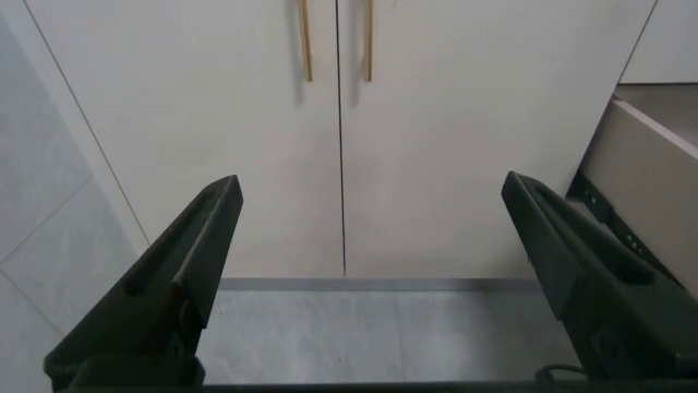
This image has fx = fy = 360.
Prompt: From the camera, how far is pixel <507, 225>? [inches] Digits only.
Response: 26.3

Prompt: the depth at the closed cabinet doors @ <344, 130>? [inches] Digits only.
Response: 21.9

Prompt: Taking depth into account, what's the distance between pixel <570, 153> and the closed cabinet doors @ <344, 130>? [inches] Digits only.
Response: 14.6

Prompt: Estimate the camera's range to pixel <589, 112>. [inches] Digits only.
Response: 20.8

Prompt: What is the Euclidean distance between pixel <324, 183> and pixel <260, 259>? [inches] Digits only.
Response: 9.5

